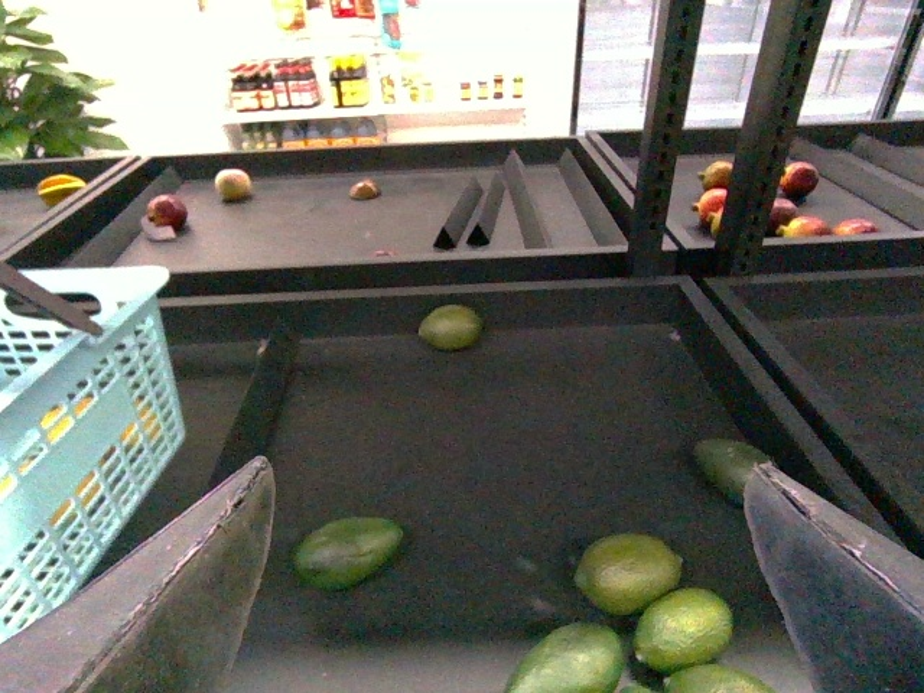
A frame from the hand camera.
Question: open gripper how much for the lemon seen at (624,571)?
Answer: Roughly 80 mm.

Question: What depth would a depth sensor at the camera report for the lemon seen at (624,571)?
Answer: Roughly 475 mm.

